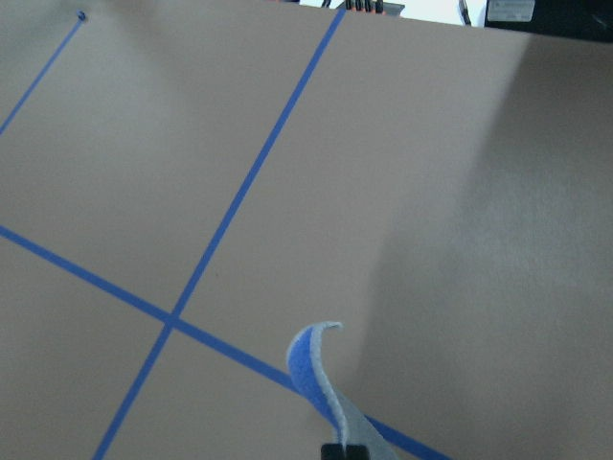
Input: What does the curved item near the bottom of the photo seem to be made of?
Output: Thin, flexible fabric
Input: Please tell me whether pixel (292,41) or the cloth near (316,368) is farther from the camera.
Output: My answer is pixel (292,41).
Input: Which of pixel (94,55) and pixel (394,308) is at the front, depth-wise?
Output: Pixel (394,308), I think.
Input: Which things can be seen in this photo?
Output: Blue lines, a pale surface, a small bluish cloth-like item, dark equipment
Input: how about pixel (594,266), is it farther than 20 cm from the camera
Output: yes
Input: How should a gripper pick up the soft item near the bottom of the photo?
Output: Pinch a raised fold gently and lift it slowly.
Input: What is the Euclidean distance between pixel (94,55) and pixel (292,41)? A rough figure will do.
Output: About 30 cm.
